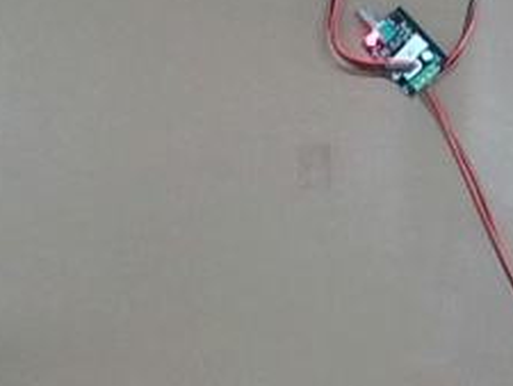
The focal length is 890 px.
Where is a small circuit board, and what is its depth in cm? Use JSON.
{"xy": [395, 37], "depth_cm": 57.4}
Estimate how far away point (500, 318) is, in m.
0.604
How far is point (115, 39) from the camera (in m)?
0.575
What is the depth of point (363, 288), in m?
0.599
